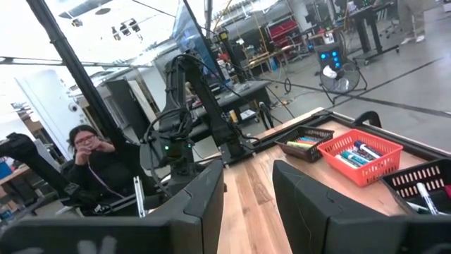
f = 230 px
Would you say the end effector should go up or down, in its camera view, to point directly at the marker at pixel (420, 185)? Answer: down
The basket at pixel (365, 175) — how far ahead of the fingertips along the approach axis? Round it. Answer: 30cm
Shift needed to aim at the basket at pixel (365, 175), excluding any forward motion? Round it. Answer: right 27cm; down 19cm
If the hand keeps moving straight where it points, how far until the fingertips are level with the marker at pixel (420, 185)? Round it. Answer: 23cm
